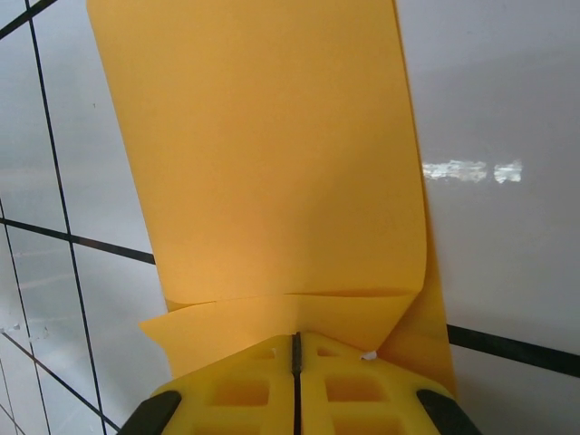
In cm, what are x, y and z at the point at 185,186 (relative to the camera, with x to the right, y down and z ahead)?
(-3.2, -1.1, 11.0)

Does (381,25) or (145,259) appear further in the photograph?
(145,259)

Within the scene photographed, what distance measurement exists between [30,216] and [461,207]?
225 millimetres

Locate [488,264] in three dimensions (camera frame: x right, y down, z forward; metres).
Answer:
(0.036, 0.008, 0.064)

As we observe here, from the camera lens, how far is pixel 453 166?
64 mm

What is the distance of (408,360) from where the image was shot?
77 mm

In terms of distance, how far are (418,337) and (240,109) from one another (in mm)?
68

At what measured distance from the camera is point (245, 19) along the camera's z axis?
0.084 metres

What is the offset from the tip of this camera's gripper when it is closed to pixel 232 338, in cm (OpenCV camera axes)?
(-2.0, 0.2, 1.8)

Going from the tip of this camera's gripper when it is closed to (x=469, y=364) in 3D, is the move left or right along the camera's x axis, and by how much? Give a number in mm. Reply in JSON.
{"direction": "right", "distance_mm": 33}

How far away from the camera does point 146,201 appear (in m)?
0.125

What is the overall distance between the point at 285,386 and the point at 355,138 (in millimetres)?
50

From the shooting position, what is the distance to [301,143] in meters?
0.082

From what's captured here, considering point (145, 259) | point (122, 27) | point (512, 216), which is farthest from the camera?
point (145, 259)

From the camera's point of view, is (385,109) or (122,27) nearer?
(385,109)

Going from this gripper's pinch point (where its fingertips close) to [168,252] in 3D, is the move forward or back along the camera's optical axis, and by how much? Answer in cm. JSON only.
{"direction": "forward", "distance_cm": 3.0}

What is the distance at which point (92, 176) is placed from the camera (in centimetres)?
14.7

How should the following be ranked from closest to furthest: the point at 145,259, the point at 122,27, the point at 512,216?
the point at 512,216 < the point at 122,27 < the point at 145,259

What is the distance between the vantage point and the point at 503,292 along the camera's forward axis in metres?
0.063

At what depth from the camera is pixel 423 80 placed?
0.212 feet

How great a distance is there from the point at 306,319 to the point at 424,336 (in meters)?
0.029

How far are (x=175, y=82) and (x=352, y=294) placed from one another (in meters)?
0.077

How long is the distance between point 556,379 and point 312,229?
5.3 cm

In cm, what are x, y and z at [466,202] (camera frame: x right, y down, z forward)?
(3.2, -0.3, 6.4)

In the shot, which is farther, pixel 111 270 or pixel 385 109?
pixel 111 270

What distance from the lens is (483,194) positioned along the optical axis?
62 millimetres

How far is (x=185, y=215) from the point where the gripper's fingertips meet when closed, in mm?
54
